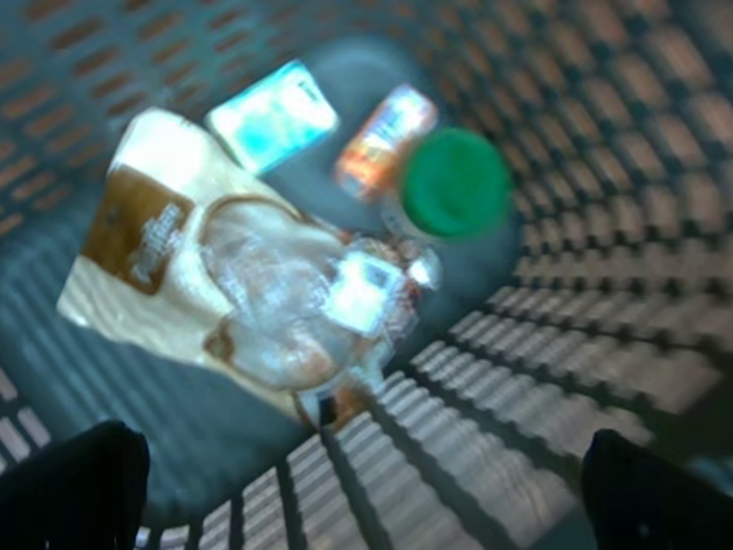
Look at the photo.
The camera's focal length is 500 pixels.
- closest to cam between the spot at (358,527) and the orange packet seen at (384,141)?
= spot at (358,527)
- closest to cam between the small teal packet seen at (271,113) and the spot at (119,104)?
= spot at (119,104)
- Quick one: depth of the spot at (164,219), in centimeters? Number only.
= 31.5
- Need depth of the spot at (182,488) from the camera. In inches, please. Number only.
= 13.5
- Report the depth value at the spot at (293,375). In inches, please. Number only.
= 13.5
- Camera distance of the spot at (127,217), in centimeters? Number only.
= 31.9
